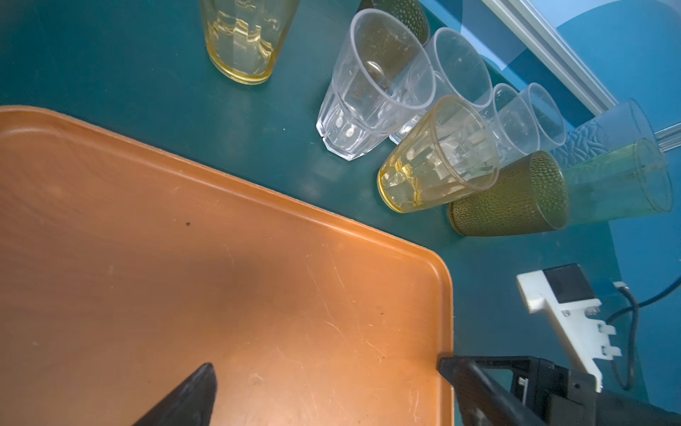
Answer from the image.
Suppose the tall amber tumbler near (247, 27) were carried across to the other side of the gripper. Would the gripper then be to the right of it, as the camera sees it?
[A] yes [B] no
B
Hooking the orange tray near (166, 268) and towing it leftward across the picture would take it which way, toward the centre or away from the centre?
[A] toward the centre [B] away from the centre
B
